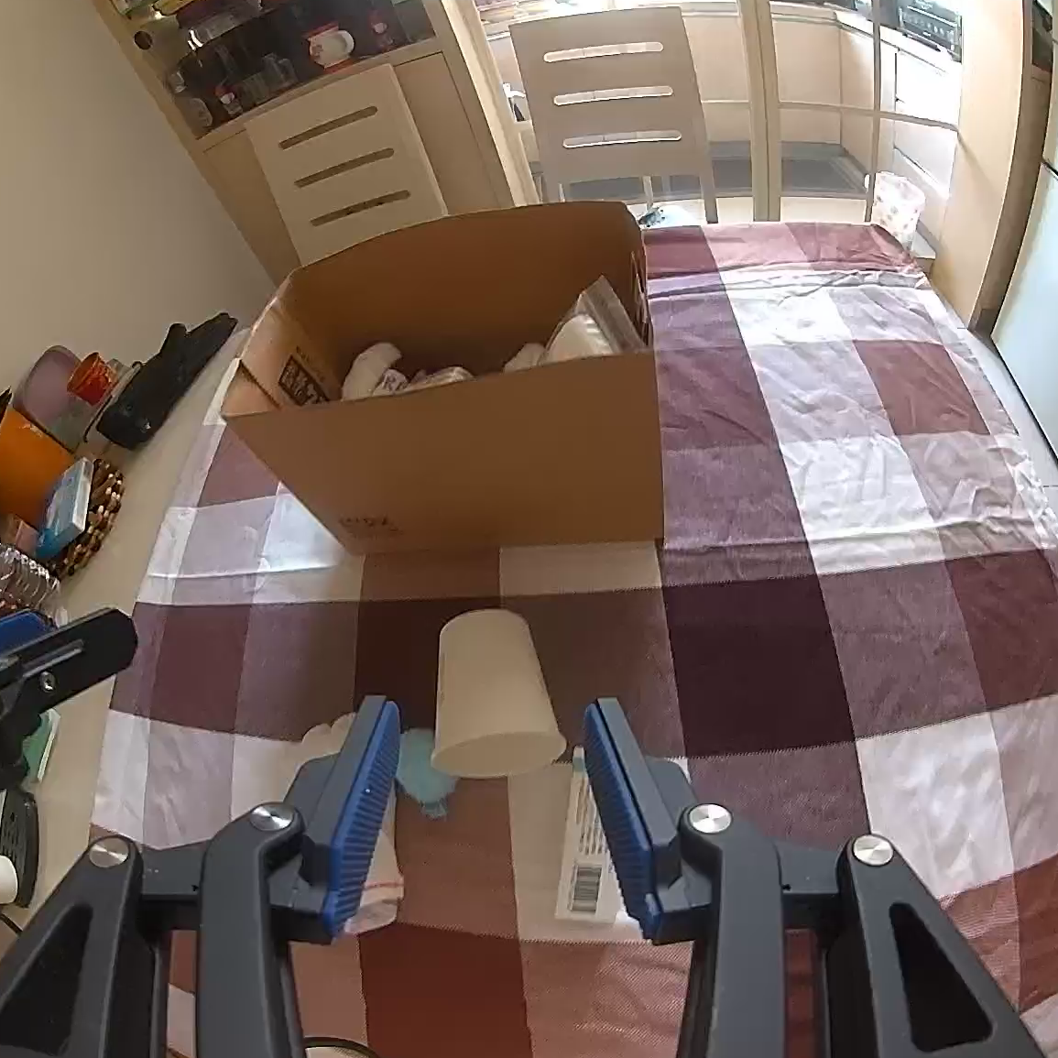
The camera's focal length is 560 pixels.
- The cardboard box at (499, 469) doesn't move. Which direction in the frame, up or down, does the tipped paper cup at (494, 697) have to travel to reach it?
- up
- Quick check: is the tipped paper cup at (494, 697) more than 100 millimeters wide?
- no
